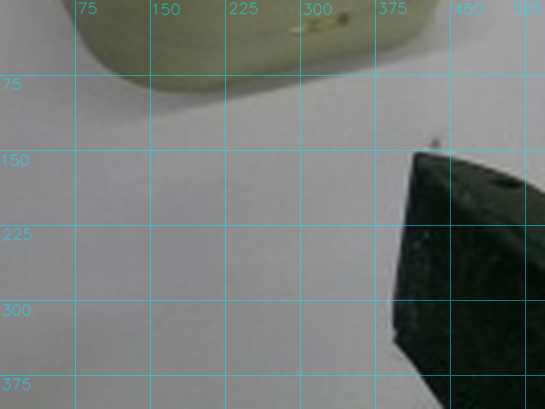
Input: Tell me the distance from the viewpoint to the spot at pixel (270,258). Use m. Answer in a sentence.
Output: From the lens, the spot at pixel (270,258) is about 0.165 m away.
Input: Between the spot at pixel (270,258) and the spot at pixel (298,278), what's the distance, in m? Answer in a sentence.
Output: Measured point to point, the spot at pixel (270,258) and the spot at pixel (298,278) are 0.006 m apart.
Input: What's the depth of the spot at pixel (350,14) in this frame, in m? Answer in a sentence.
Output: Seen from the camera, the spot at pixel (350,14) lies at a depth of 0.189 m.
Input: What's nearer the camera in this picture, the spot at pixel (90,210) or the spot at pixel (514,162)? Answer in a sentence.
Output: Looking at the spot at pixel (90,210) and the spot at pixel (514,162), what sits nearer the lens is the spot at pixel (90,210).
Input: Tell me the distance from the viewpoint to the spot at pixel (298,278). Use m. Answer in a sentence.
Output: Relative to the camera, the spot at pixel (298,278) sits at a depth of 0.165 m.
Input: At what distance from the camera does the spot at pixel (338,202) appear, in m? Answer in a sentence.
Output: From where the picture was taken, the spot at pixel (338,202) is about 0.178 m away.
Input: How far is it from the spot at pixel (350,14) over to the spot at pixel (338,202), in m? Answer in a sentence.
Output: The straight-line distance between the spot at pixel (350,14) and the spot at pixel (338,202) is 0.041 m.
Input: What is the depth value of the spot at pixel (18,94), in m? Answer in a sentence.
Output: The distance from the camera to the spot at pixel (18,94) is 0.168 m.
